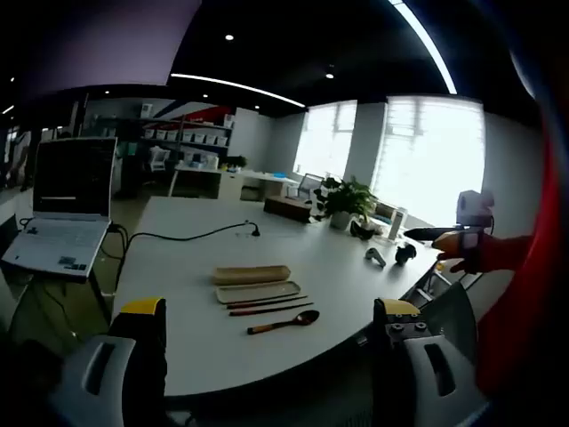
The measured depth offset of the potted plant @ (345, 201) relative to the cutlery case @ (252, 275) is 0.71 meters.
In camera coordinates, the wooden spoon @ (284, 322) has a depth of 0.40 meters.
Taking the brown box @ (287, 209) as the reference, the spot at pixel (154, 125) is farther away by 3.23 meters.
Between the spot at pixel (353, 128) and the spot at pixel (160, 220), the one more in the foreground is the spot at pixel (160, 220).
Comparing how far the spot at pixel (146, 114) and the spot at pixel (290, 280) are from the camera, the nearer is the spot at pixel (290, 280).
